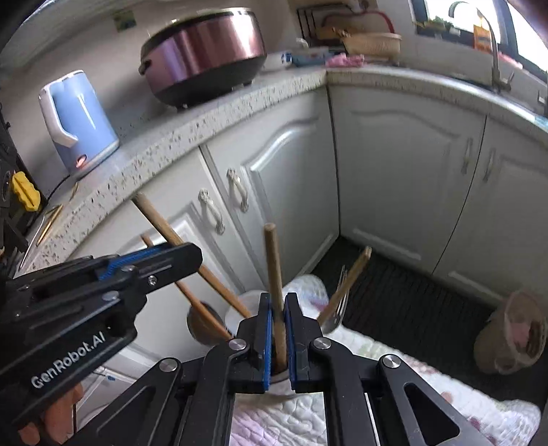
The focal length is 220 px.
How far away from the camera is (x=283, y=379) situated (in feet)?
0.523

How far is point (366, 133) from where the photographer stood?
0.591 m

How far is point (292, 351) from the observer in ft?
0.242

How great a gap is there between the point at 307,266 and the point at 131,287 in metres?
0.812

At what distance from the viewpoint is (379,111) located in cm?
51.5

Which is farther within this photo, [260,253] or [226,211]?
[260,253]

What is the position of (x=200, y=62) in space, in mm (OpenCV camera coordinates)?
(-148, -334, 354)

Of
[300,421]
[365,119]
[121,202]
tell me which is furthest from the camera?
[365,119]

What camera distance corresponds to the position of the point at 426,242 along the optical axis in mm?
673

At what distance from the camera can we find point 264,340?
0.080m

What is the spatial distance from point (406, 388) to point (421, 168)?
2.147 ft

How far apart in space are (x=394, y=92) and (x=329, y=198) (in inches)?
17.69

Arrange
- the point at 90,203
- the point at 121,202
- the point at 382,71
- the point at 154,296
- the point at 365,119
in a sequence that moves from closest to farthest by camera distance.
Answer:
the point at 90,203 → the point at 121,202 → the point at 154,296 → the point at 382,71 → the point at 365,119

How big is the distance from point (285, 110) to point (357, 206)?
49.3 cm

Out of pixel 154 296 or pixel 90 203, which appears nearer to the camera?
pixel 90 203

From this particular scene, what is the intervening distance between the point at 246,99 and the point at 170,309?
441 mm

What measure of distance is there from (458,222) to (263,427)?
73.4 cm

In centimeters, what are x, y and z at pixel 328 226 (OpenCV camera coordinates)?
(21.5, 1.1, 87.4)

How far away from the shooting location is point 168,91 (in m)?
0.420

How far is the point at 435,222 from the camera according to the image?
0.599 metres

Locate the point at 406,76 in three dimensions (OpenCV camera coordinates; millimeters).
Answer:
(310, -359, 377)

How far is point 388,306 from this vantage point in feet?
2.465

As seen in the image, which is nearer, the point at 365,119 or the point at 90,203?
the point at 90,203
